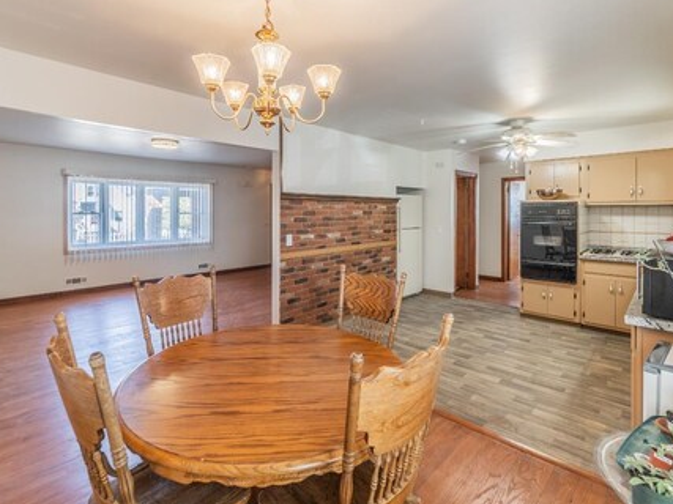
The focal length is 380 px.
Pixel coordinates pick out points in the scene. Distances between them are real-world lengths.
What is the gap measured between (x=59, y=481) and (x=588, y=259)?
199 inches

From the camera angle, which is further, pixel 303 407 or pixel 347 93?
pixel 347 93

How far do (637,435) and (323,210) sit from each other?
3587 mm

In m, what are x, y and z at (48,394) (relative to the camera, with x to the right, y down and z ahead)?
(-2.19, 1.06, 2.92)

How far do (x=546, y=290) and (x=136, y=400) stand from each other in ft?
15.7

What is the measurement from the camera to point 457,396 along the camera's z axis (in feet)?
9.61

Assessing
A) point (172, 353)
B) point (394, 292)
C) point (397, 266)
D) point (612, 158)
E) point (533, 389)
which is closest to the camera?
point (172, 353)

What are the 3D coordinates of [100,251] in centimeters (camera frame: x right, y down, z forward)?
(-383, -4, 605)

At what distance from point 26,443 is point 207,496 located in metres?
1.76

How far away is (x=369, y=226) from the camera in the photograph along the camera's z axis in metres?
5.12

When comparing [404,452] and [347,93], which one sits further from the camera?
[347,93]

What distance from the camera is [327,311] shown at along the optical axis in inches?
179

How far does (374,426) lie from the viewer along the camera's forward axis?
3.37ft

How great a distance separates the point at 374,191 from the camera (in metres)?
5.15

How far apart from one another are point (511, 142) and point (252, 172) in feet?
17.6

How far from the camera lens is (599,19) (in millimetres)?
1927

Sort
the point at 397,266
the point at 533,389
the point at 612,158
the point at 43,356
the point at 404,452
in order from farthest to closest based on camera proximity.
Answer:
the point at 397,266
the point at 612,158
the point at 43,356
the point at 533,389
the point at 404,452

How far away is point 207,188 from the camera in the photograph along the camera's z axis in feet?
23.8

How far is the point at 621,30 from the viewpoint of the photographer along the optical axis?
205 cm

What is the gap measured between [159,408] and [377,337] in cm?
143

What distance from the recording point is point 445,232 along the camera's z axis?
6.06 m

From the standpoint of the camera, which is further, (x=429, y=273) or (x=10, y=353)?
(x=429, y=273)

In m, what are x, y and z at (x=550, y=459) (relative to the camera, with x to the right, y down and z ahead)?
(1.18, 1.13, 2.23)
